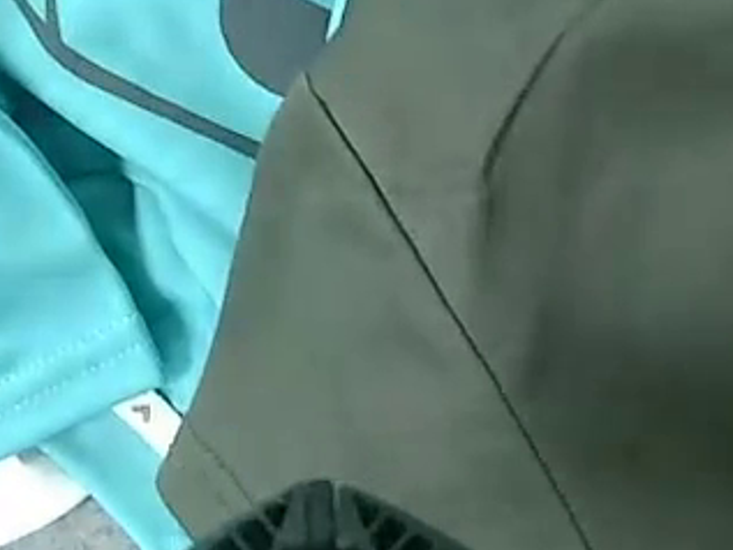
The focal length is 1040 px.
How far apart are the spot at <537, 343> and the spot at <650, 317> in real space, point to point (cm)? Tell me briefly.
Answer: Going straight from the spot at <537, 343> to the spot at <650, 317> covers 1.9 centimetres.
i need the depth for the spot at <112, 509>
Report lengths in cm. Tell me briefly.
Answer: The spot at <112, 509> is at a depth of 24.8 centimetres.
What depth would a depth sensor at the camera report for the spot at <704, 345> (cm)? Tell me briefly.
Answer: The depth of the spot at <704, 345> is 16.7 centimetres.
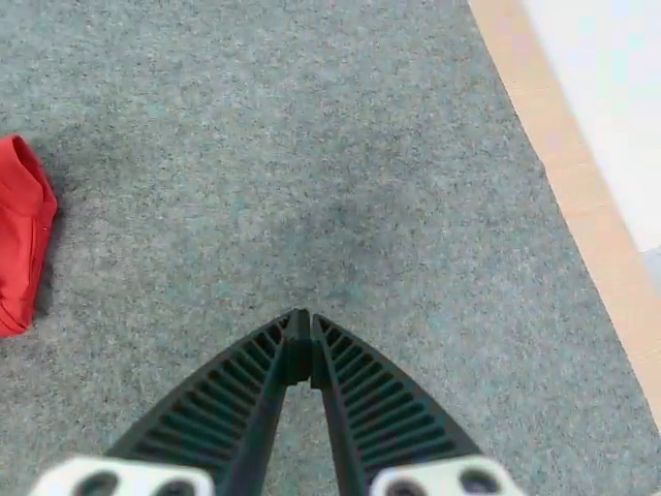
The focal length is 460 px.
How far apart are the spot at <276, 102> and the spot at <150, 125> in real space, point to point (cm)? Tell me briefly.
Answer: Going straight from the spot at <276, 102> to the spot at <150, 125> covers 10.4 centimetres.
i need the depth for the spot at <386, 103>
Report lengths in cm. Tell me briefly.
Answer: The spot at <386, 103> is at a depth of 43.1 centimetres.
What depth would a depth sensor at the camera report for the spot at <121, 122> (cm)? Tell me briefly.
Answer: The depth of the spot at <121, 122> is 35.8 centimetres.
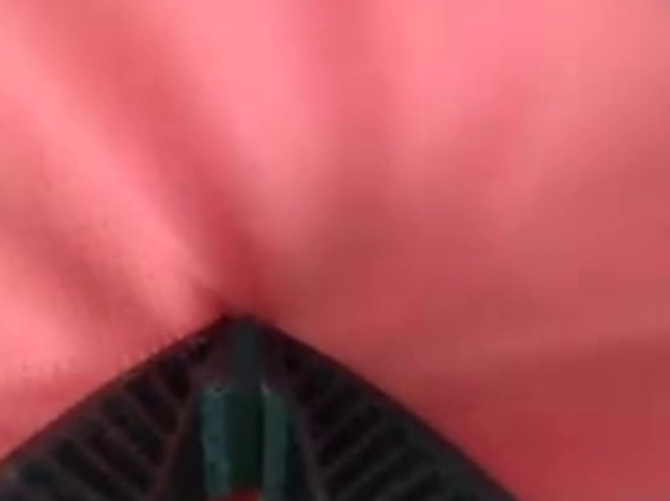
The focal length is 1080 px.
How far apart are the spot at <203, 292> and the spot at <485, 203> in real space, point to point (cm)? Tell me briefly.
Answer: Going straight from the spot at <203, 292> to the spot at <485, 203> covers 3.3 centimetres.
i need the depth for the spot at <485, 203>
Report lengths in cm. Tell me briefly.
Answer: The spot at <485, 203> is at a depth of 10.8 centimetres.
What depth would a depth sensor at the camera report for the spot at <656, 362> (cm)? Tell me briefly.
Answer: The depth of the spot at <656, 362> is 11.6 centimetres.
